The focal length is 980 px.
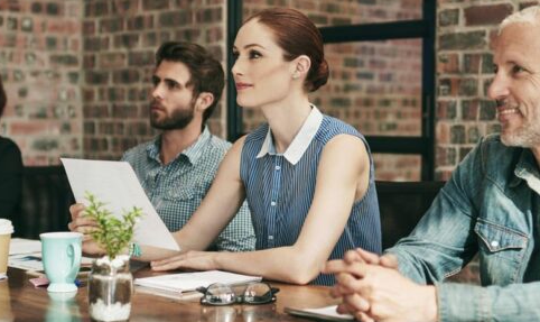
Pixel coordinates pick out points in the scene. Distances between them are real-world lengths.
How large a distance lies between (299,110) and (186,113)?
95 centimetres

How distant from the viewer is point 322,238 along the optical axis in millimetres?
2313

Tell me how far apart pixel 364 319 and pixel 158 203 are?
1939mm

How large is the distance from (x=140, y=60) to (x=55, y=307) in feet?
12.3

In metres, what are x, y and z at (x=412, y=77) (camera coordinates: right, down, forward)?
(0.63, -0.37, 4.31)

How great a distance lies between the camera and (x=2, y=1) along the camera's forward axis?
5.60 meters

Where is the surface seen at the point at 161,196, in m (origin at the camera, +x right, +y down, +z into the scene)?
(-0.38, 0.13, 3.53)

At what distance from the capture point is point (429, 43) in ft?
13.9

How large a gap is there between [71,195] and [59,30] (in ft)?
6.29

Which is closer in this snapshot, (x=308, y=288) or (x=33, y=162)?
(x=308, y=288)

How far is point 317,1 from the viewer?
5034mm

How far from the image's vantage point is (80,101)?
5951 millimetres

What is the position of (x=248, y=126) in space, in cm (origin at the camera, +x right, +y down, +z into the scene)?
(-11, -18, 521)

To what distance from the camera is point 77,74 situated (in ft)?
19.5

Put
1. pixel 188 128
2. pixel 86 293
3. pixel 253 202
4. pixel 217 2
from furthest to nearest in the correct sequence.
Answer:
pixel 217 2, pixel 188 128, pixel 253 202, pixel 86 293

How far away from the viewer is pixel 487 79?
12.7 ft

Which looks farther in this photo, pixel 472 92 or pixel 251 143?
pixel 472 92

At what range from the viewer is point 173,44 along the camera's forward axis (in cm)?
368

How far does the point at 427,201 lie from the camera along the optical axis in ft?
10.3

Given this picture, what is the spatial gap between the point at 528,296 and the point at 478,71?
7.67 feet

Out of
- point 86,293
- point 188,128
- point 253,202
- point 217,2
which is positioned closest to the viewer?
point 86,293

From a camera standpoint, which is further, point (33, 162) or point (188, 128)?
point (33, 162)

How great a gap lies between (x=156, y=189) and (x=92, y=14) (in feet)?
8.40
